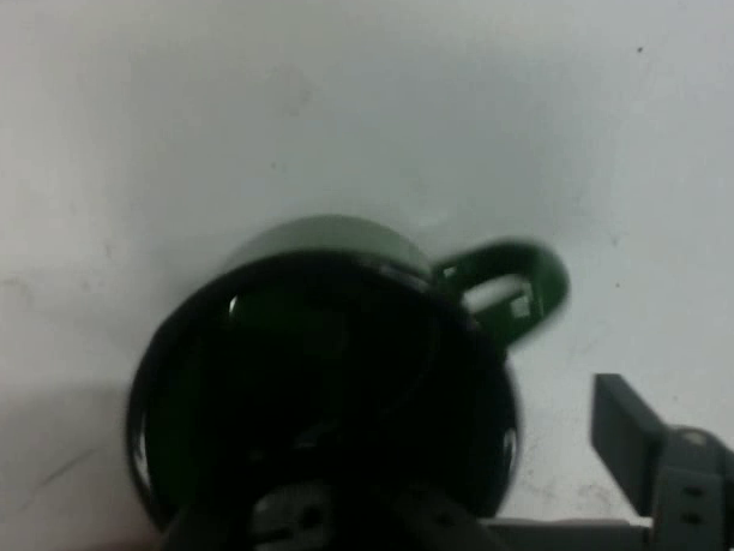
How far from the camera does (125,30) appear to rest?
22.9 centimetres

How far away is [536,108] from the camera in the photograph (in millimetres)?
236

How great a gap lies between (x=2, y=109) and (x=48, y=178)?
0.03m

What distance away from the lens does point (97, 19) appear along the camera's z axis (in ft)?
0.75

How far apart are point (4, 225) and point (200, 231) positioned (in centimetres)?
6.6

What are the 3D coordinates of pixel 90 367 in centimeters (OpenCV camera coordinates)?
(-9.8, 3.3, 25.7)

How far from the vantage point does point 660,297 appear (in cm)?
25.3

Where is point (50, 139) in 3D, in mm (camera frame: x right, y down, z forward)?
(-103, -44, 238)

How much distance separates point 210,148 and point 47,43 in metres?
0.06

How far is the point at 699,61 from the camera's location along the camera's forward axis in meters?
0.23

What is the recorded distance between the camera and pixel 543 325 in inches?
9.83

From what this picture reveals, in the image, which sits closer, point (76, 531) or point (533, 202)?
point (533, 202)

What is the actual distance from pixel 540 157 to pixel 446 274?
0.161 feet

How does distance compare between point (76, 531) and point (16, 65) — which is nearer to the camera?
point (16, 65)

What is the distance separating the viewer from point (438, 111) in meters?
0.24

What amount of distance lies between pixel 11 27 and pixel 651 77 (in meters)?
0.20

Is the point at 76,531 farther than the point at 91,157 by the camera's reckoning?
Yes

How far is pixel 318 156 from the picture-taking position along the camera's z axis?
0.786ft

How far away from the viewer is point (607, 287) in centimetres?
25.2

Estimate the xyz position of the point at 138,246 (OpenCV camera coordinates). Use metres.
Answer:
(-0.078, -0.010, 0.247)

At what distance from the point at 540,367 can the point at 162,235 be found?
0.14 m
